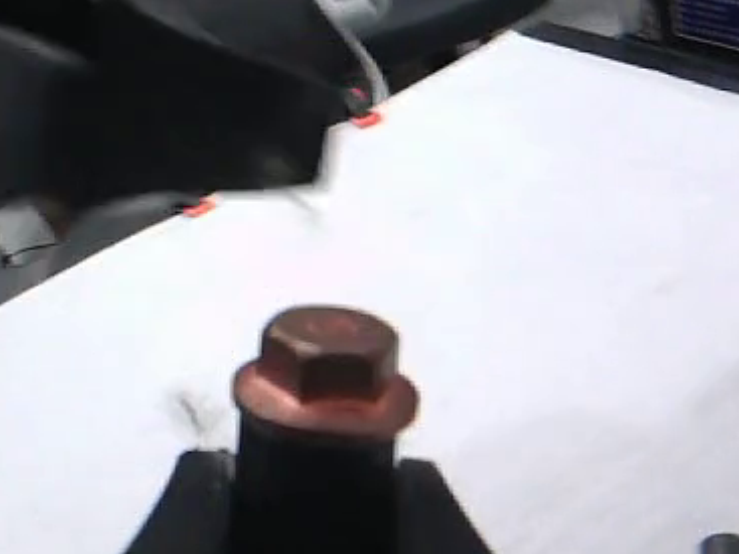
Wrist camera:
The held sleeve seen at (301, 540) is at a depth of 110 millimetres.
The point at (381, 279) is at a depth of 546 millimetres.
From the look of it, the point at (178, 67) is 144 millimetres from the camera.
